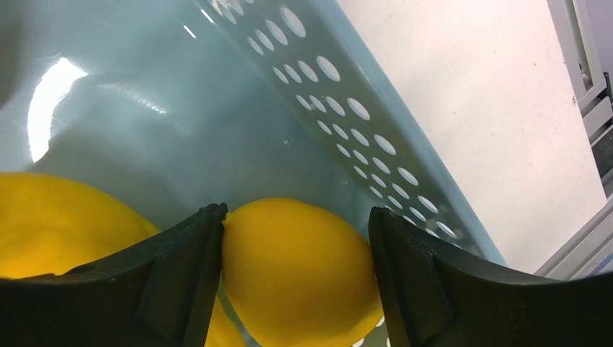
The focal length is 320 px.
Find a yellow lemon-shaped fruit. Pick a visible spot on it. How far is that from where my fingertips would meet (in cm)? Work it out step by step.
Where the fingertips would meet: pixel (297, 211), depth ≈ 14.9 cm
Yellow lemon-shaped fruit: pixel (298, 267), depth ≈ 11.3 cm
Forward = object depth − fingertip depth = 11.3 − 14.9 = -3.6 cm
Right of the fingertips ≈ 0.1 cm
Down from the fingertips ≈ 1.6 cm
Total distance = √(forward² + right² + down²) = √((-3.6)² + 0.1² + 1.6²) = 3.9 cm
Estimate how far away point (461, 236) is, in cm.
11.8
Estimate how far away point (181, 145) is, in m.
0.143
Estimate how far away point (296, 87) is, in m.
0.125
